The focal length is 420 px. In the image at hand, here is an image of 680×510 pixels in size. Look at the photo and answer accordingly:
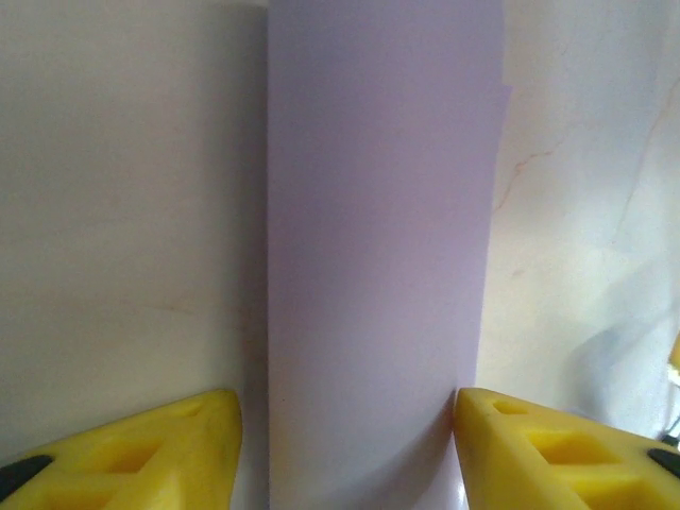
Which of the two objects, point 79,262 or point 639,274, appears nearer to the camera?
point 79,262

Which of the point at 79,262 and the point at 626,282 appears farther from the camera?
the point at 626,282

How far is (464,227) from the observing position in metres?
0.12

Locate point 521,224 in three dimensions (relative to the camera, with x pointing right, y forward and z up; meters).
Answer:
(0.066, 0.153, 0.011)

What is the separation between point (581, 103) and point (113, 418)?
18.4cm

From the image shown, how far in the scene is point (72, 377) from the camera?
74 mm

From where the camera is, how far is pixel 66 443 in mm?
69

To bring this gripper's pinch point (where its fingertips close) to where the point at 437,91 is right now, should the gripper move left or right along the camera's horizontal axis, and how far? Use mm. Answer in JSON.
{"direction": "right", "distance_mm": 20}

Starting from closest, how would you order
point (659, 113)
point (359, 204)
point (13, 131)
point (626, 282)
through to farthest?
point (13, 131) < point (359, 204) < point (659, 113) < point (626, 282)

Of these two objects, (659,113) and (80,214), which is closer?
(80,214)

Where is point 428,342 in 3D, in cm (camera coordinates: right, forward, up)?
(2.0, 9.5, -2.0)

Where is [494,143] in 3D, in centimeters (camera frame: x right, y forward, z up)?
(4.8, 12.9, 3.4)

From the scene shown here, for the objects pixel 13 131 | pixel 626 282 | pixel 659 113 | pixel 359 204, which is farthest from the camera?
pixel 626 282

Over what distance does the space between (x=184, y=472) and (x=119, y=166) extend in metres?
0.05

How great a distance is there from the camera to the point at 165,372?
84mm

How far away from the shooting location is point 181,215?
79 millimetres

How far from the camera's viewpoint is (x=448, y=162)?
0.328 ft

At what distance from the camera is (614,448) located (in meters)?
0.06

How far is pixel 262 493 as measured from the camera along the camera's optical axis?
0.11 meters

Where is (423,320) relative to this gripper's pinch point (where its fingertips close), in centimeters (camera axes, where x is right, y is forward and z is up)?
(1.7, 0.1, 2.0)

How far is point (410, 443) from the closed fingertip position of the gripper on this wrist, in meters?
0.02

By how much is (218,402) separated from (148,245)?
0.03 metres

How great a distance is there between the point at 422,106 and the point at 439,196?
0.81 inches

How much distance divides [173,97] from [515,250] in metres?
0.13

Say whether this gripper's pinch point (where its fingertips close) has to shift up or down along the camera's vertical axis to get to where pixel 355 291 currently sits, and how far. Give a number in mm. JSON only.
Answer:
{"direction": "up", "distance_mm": 27}

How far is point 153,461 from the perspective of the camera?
0.208 ft
